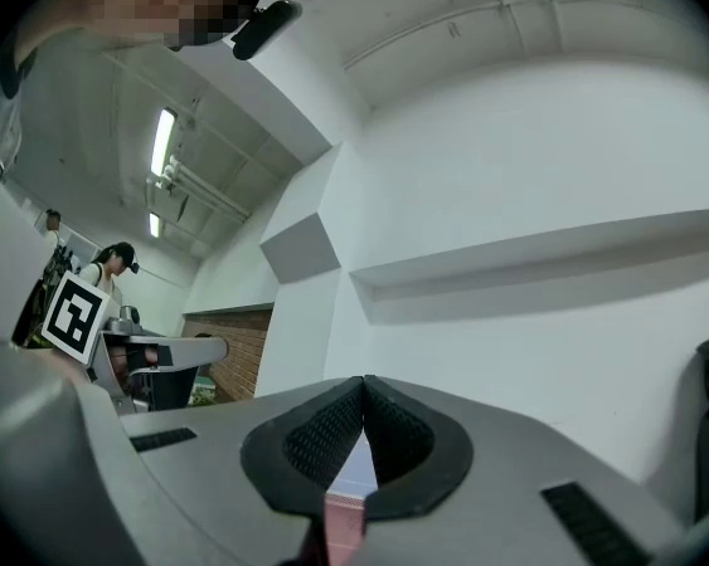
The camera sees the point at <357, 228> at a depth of 71.9 cm.
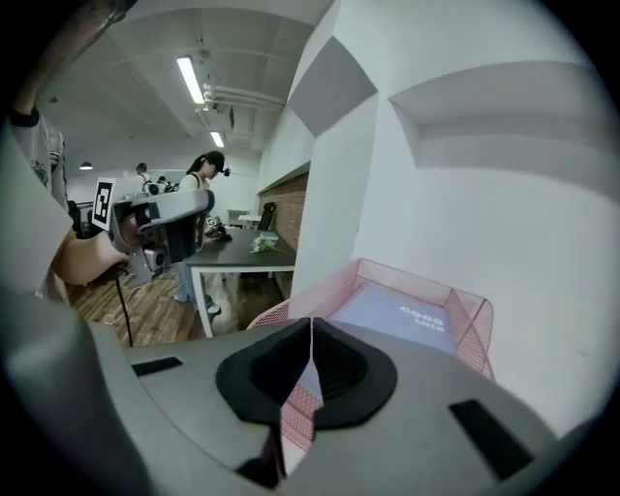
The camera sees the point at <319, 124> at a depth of 50.9 cm.
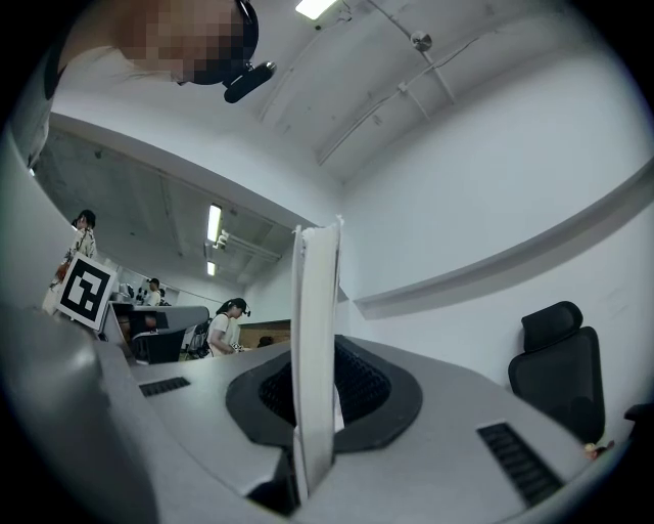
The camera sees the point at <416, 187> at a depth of 105.3 cm.
